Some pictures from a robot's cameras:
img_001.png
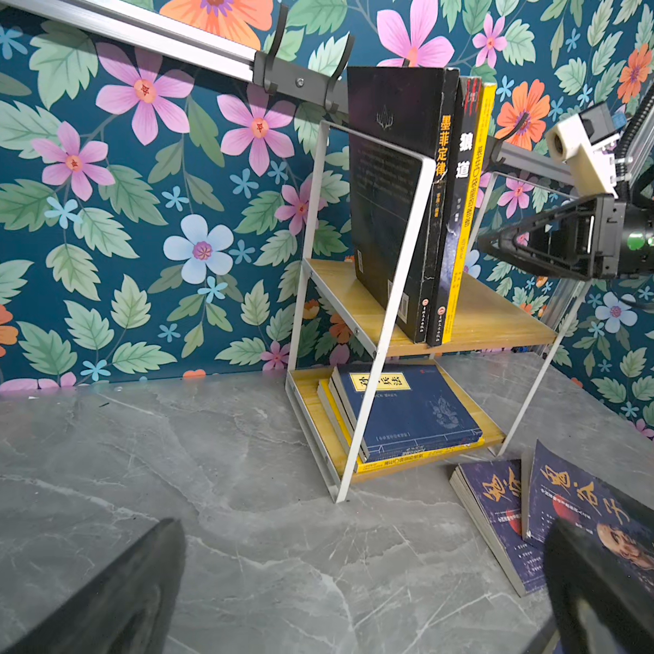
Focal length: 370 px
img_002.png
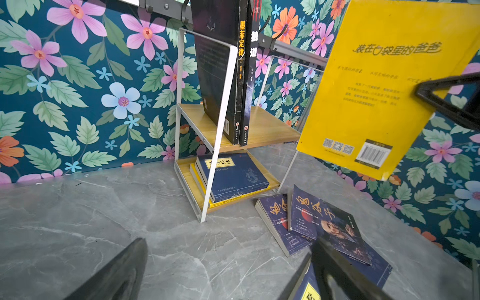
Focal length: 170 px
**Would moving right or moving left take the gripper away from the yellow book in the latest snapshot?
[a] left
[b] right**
a

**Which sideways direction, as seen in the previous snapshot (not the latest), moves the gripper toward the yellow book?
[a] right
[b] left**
a

